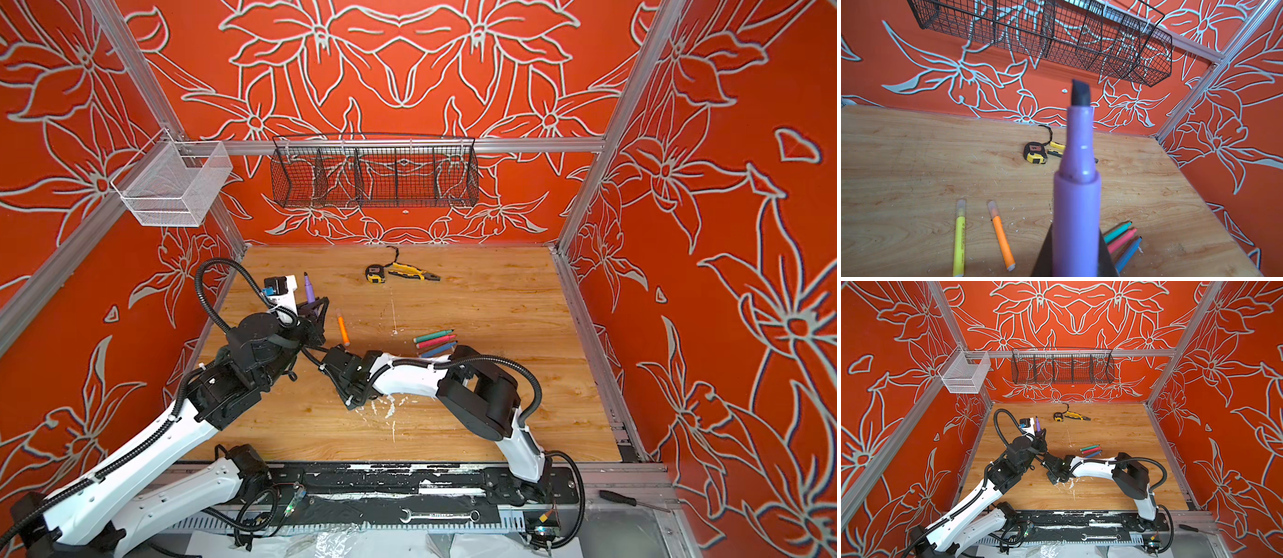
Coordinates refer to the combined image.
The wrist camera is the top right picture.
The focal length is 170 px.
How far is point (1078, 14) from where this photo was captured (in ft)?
1.489

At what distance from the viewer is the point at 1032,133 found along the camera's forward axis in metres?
0.605

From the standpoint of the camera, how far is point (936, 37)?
0.443m

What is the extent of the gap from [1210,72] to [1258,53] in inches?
5.30

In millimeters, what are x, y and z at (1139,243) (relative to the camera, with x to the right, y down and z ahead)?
(199, 249, 427)

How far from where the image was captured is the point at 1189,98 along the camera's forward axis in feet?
2.405

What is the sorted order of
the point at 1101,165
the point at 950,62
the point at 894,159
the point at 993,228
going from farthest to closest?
the point at 1101,165, the point at 950,62, the point at 894,159, the point at 993,228

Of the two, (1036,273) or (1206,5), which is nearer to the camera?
(1036,273)

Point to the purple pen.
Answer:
(1077, 198)

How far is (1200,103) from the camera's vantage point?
70.8 centimetres

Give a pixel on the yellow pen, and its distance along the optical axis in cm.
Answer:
[959,240], 32.6 cm

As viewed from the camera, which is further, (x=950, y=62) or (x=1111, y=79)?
(x=1111, y=79)

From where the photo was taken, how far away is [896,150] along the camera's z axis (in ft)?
1.405

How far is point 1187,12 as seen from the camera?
19.73 inches

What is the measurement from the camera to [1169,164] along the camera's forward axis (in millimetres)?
711

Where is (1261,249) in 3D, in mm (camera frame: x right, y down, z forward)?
(645, 338, 519)

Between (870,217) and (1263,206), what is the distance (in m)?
1.022

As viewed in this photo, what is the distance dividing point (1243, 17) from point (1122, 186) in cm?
69.3

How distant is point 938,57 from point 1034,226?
485mm
